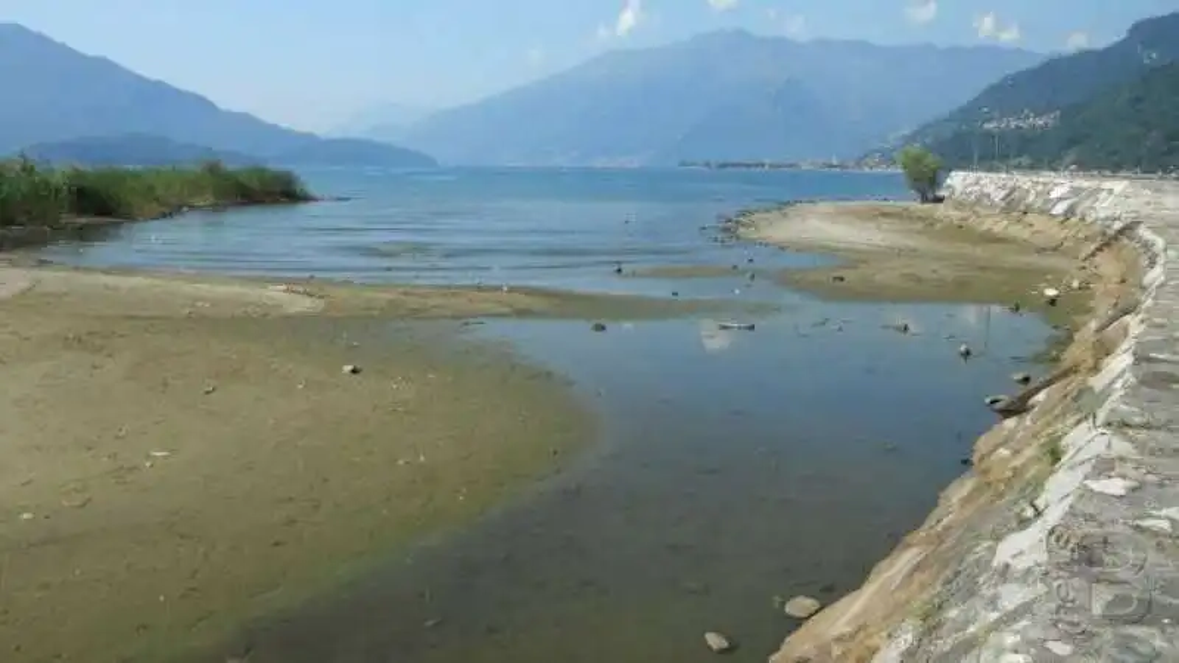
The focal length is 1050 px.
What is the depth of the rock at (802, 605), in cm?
841.0
